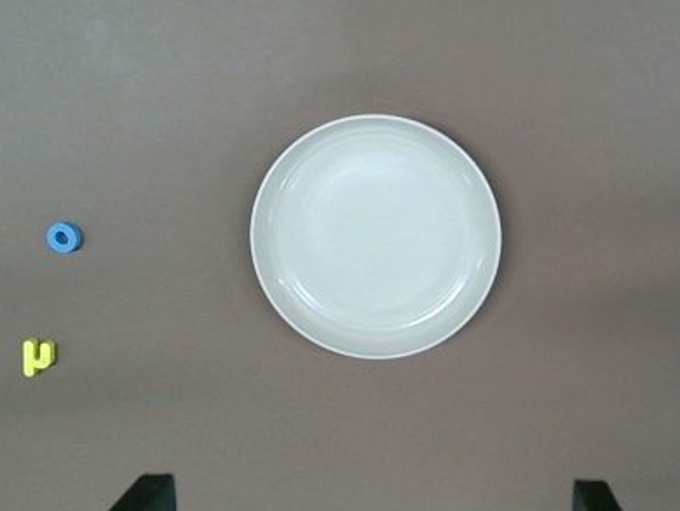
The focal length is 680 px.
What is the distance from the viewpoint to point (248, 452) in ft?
2.049

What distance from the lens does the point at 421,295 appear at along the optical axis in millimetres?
560

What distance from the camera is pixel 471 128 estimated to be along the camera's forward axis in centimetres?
52.8

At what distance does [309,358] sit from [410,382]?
0.296 feet

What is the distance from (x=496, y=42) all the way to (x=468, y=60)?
25 millimetres

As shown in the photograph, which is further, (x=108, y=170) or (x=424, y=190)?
(x=108, y=170)

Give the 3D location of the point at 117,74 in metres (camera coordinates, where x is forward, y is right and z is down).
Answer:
(0.558, -0.175, -0.144)

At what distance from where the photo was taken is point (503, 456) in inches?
23.25

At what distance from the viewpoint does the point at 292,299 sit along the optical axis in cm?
56.8

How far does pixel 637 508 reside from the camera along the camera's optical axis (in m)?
0.584

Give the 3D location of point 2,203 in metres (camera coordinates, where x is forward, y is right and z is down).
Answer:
(0.598, -0.279, -0.044)

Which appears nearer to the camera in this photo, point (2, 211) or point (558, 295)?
point (558, 295)

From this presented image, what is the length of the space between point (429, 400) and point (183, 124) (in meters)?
0.310

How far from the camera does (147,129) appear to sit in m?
0.566

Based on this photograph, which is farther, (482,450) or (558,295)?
(482,450)

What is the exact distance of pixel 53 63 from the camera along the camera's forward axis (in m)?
0.564

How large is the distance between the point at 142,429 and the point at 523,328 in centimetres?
35.3

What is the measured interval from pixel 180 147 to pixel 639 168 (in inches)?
14.60

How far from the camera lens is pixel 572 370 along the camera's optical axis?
0.563m

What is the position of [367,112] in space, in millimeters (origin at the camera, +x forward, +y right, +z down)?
(537, 23, -114)

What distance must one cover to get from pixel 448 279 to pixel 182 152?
24.1cm
